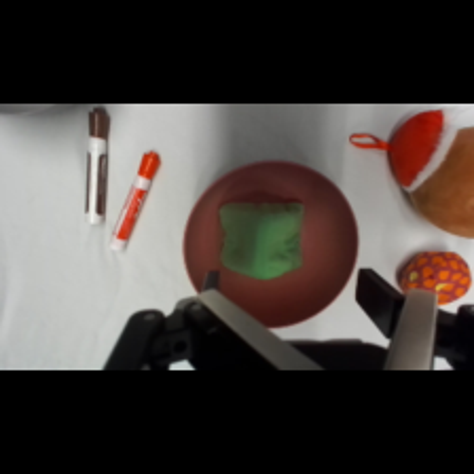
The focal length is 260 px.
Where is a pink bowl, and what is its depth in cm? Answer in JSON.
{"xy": [329, 216], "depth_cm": 27.6}
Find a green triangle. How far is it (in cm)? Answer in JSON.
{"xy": [263, 240], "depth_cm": 26.9}
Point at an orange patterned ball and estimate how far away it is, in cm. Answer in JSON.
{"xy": [434, 276], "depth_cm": 28.5}
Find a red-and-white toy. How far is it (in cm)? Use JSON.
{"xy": [422, 149], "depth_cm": 25.0}
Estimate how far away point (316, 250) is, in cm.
30.3
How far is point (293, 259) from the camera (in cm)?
29.3
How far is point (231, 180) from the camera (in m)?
0.252
